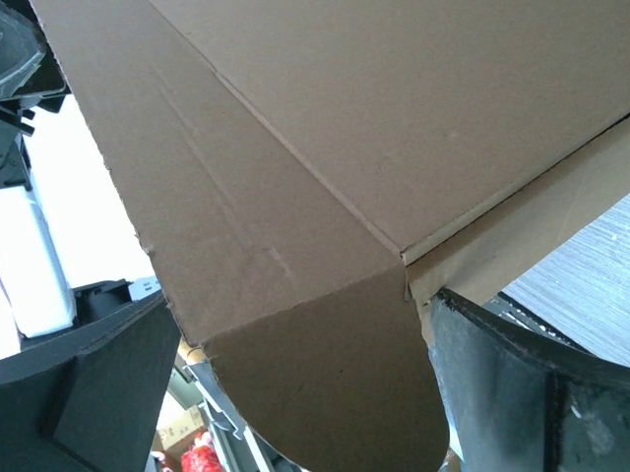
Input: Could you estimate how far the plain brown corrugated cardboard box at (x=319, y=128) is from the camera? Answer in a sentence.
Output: It's about 14.0 centimetres away.
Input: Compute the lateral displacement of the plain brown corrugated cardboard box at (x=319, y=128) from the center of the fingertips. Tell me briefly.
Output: 0.5 centimetres right, roughly.
